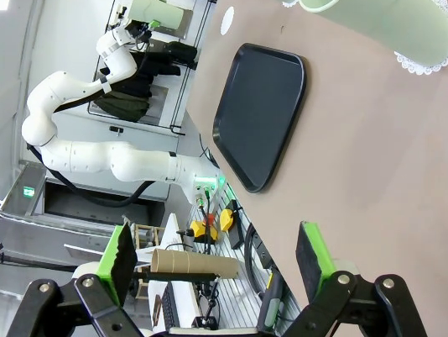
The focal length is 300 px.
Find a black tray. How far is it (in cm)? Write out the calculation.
Location: (261, 102)
Endpoints: (237, 175), (277, 50)
Size in pixels = sqrt((277 - 237)^2 + (175 - 50)^2) = 131 px
True size ≈ 26.5 cm
Depth = focal length * true size / size in pixels = 300 * 26.5 / 131 = 60.7 cm
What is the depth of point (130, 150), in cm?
99.7
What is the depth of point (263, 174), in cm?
54.8
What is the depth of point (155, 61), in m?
3.988
